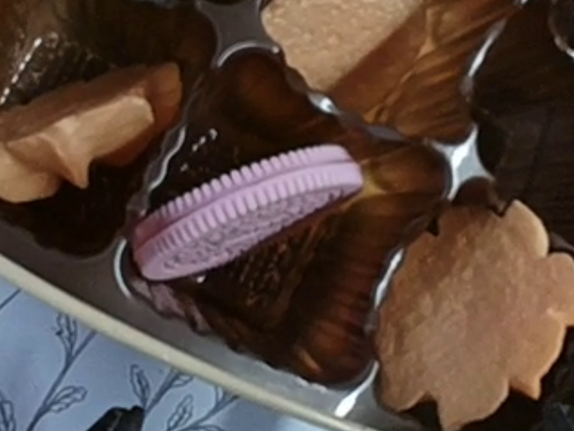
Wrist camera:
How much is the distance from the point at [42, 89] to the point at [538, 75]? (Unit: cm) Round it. 10
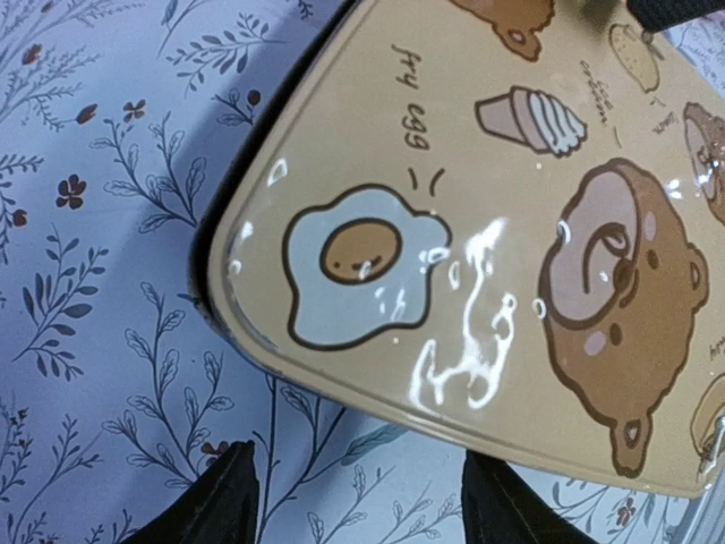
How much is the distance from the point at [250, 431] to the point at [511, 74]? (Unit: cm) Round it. 14
